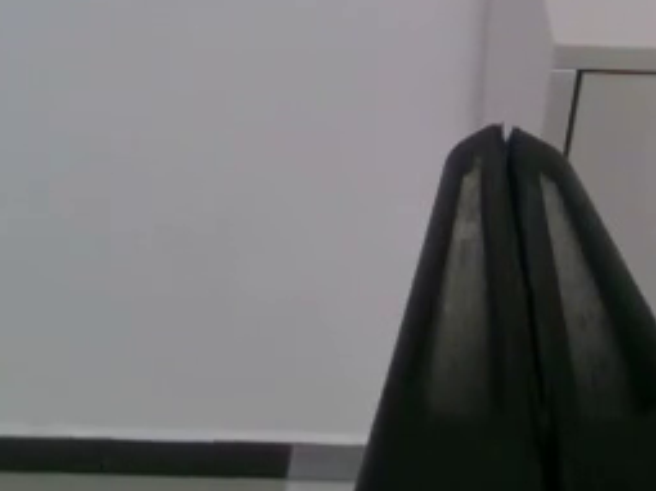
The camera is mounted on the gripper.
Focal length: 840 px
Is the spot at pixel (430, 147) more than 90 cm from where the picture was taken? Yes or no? no
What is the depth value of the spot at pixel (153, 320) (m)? Looks like 0.703 m.
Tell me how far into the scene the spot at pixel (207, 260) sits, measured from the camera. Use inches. Estimated at 25.6 in.
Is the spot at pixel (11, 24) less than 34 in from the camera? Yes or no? yes
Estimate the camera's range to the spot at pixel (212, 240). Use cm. The spot at pixel (212, 240) sits about 63.5 cm away.
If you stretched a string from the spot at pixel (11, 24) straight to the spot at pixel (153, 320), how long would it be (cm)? The distance is about 27.0 cm.
